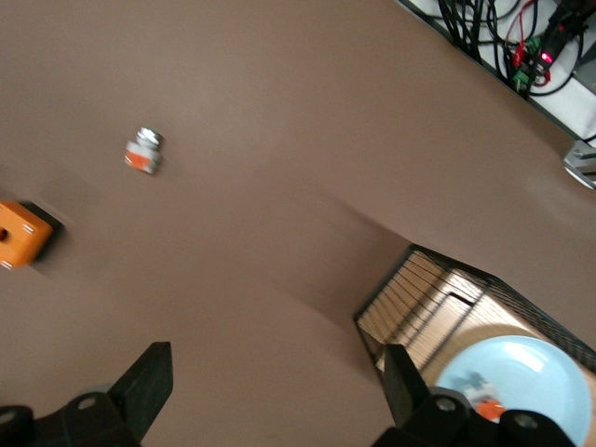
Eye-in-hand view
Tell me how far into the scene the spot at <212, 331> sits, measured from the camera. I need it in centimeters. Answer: 59.5 centimeters
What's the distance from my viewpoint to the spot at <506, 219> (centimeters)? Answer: 57.6 centimeters
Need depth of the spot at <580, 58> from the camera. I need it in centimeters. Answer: 55.2 centimeters
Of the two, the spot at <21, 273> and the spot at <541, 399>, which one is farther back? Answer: the spot at <21, 273>
